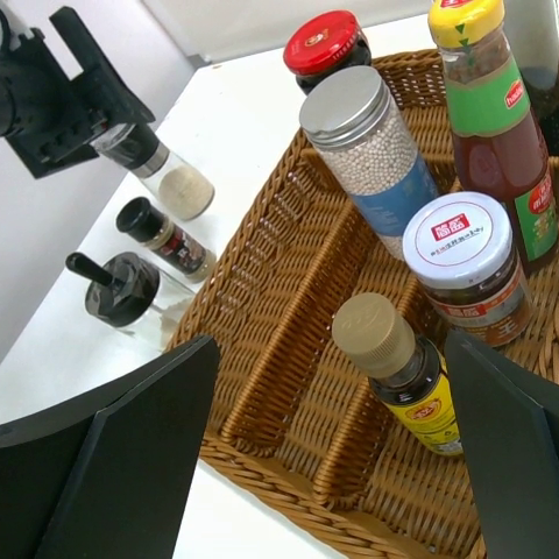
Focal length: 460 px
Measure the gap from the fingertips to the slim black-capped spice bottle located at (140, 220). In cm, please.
approx. 35.0 cm
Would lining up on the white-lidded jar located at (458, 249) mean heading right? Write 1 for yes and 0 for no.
1
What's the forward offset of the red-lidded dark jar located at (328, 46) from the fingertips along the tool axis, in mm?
approx. 284 mm
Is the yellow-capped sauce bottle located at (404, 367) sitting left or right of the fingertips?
right
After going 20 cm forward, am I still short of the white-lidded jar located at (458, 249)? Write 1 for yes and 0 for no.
0
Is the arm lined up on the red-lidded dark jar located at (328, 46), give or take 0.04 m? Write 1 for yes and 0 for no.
1
